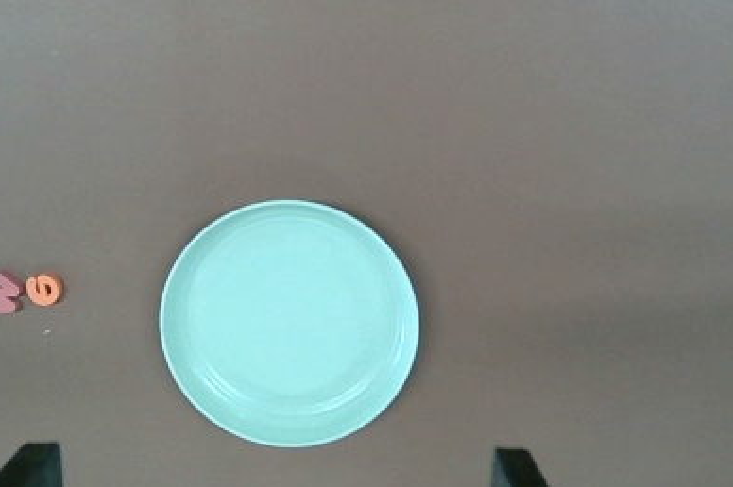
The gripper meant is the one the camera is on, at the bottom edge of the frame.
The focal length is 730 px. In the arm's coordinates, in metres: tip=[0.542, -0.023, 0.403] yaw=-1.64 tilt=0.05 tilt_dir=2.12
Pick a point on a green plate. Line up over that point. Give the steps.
Green plate: at (291, 321)
Where the gripper would land: (335, 199)
Offset right in the picture ≈ -0.035 m
Offset up in the picture ≈ -0.098 m
Picture right, in the arm's axes = (cos(yaw), sin(yaw)) = (cos(-1.64), sin(-1.64)) = (-0.069, -0.998)
Picture up, in the arm's axes = (-sin(yaw), cos(yaw)) = (0.998, -0.069)
Move = offset right · picture right + offset up · picture up = -0.035 · (-0.069, -0.998) + (-0.098) · (0.998, -0.069) = (-0.095, 0.042) m
New position = tip + move = (0.542, -0.023) + (-0.095, 0.042) = (0.447, 0.019) m
Length of the move = √((-0.095)² + 0.042²) = 0.104 m
Lined up already (within 0.02 m)? 0.104 ≥ 0.02, so no
